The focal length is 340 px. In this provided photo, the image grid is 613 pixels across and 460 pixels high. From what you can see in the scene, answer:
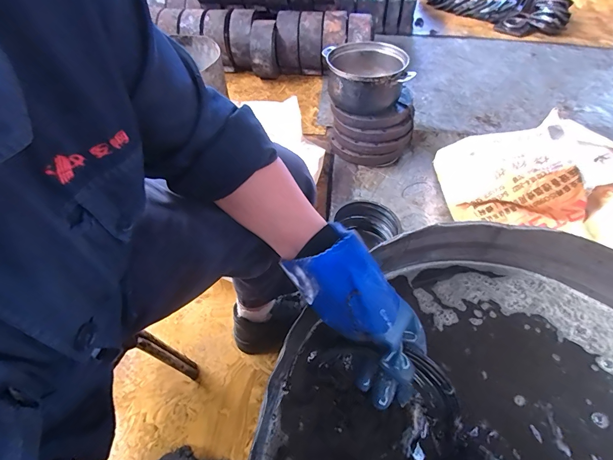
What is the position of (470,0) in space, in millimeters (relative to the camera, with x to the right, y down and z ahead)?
(783, -1097, 1650)

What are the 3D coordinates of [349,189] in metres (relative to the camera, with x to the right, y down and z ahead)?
(0.120, -0.114, 0.966)

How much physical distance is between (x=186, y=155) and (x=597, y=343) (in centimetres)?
53.2

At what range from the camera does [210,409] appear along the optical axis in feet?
2.195

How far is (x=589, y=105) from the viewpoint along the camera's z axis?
1.155m

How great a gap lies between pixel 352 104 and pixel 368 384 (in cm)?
73.3

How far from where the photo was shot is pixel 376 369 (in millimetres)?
391

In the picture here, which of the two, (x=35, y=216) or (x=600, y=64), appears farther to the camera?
(x=600, y=64)

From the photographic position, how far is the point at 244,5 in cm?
128.3

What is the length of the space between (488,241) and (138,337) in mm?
541

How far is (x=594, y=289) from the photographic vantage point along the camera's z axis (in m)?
0.451

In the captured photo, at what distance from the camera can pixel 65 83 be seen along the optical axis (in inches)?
8.48

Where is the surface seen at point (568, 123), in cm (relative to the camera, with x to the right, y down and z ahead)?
(61.6, -25.0, 81.1)

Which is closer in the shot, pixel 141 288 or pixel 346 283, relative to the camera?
pixel 346 283

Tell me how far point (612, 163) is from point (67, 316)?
96.3 cm

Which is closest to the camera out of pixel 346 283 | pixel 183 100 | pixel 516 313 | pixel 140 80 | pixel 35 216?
pixel 35 216

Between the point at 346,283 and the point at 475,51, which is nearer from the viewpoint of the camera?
the point at 346,283

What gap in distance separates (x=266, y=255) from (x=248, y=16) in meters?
1.158

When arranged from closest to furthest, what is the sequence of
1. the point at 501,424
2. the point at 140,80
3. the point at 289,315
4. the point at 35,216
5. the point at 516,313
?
1. the point at 35,216
2. the point at 140,80
3. the point at 501,424
4. the point at 516,313
5. the point at 289,315

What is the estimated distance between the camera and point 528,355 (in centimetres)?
42.2

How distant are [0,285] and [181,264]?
21.5 centimetres

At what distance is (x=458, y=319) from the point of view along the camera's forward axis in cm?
45.6

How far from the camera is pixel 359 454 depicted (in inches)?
14.52
